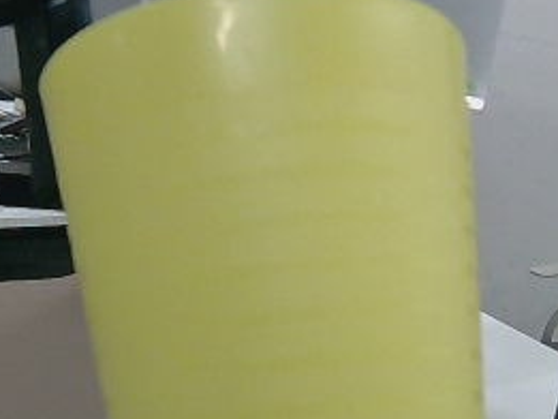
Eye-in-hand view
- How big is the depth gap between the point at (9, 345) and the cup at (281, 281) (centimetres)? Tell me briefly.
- Estimated 98.1 cm.
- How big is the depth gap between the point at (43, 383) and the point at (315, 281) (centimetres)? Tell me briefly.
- Estimated 89.9 cm.
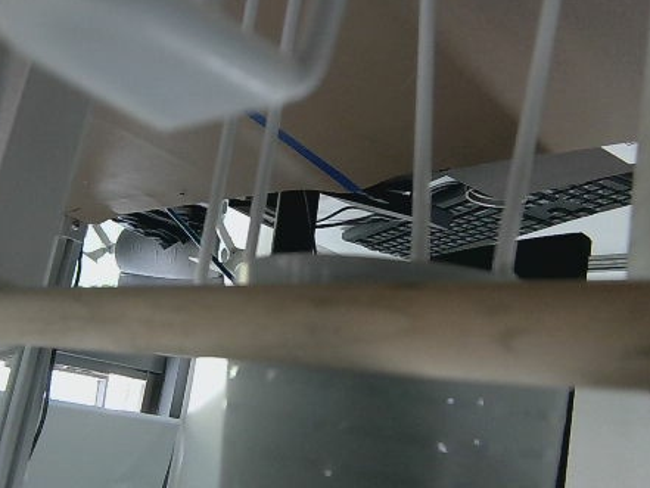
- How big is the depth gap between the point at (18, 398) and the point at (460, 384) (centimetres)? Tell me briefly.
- Estimated 57.6 cm.
